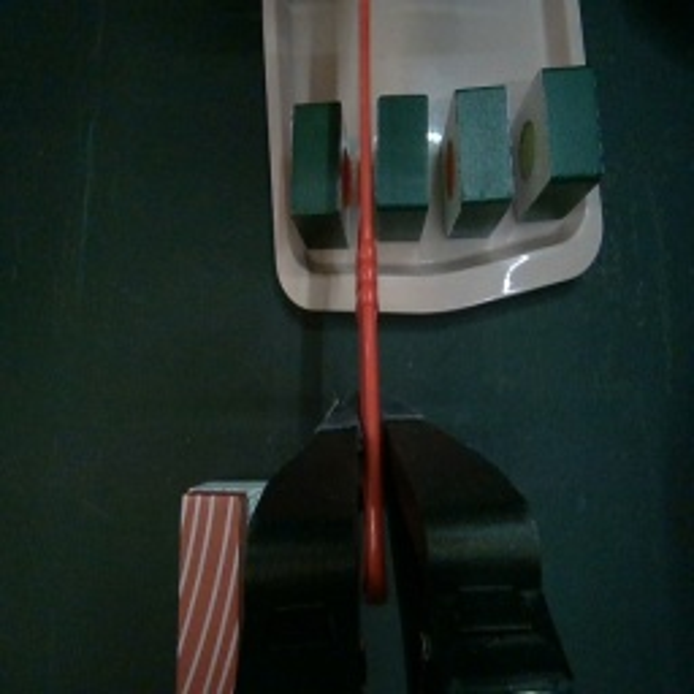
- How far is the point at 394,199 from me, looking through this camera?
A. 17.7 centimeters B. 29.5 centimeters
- A. 17.7 centimeters
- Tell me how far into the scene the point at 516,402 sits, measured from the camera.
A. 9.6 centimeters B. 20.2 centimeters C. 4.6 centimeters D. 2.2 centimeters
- B. 20.2 centimeters
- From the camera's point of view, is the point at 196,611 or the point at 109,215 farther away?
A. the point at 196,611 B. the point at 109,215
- B. the point at 109,215
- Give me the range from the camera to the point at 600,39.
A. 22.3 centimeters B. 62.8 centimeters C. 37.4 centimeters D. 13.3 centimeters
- A. 22.3 centimeters
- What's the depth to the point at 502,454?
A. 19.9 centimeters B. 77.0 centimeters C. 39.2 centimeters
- A. 19.9 centimeters
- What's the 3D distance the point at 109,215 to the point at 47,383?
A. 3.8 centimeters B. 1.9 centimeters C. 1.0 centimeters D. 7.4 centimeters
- D. 7.4 centimeters
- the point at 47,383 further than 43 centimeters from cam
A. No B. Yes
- A. No
